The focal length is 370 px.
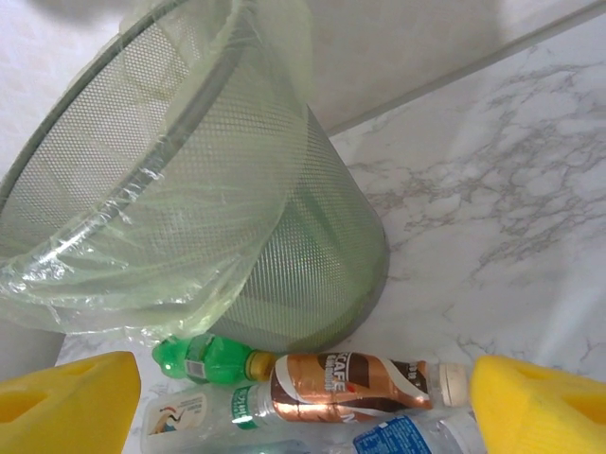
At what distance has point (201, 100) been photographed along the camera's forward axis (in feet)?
0.585

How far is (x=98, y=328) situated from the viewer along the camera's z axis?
0.239 metres

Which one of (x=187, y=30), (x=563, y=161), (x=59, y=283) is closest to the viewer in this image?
(x=59, y=283)

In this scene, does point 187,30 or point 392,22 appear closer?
point 187,30

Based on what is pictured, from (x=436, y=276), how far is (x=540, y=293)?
88mm

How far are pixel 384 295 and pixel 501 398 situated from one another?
31.2cm

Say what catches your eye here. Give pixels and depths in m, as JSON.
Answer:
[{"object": "brown bottle", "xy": [346, 378], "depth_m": 0.308}, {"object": "loose pale-green liner", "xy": [189, 227], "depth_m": 0.204}, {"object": "green bottle", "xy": [204, 359], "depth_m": 0.400}]

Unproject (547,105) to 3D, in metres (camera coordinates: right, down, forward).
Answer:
(0.262, -0.133, 0.394)

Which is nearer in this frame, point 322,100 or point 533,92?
point 533,92

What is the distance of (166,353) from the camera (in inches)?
17.20

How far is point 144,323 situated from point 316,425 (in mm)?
204

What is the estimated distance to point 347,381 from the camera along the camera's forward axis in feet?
1.004

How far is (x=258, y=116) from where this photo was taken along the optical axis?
211 mm

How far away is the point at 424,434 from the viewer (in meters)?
0.258

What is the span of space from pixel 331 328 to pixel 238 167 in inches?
8.41

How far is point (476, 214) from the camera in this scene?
0.377 meters

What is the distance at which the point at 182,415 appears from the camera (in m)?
0.375

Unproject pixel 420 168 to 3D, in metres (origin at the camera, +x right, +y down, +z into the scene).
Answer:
(0.141, -0.073, 0.444)
